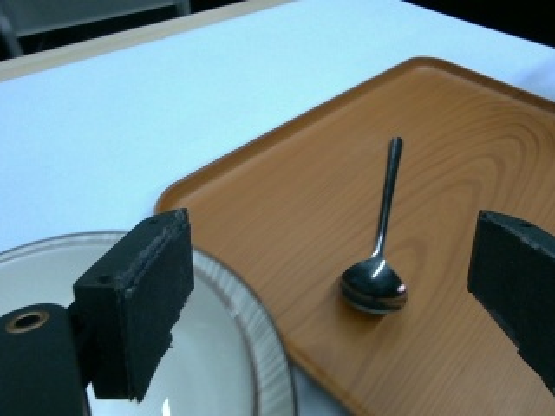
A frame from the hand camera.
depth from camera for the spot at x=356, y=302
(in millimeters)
~198 mm
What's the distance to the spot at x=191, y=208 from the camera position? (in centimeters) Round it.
~26 cm
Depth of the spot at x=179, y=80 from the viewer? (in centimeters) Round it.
~39 cm
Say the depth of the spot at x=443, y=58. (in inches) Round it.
~18 in
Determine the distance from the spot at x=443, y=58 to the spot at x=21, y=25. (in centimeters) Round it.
~160 cm
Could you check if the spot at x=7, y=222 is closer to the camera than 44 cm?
yes
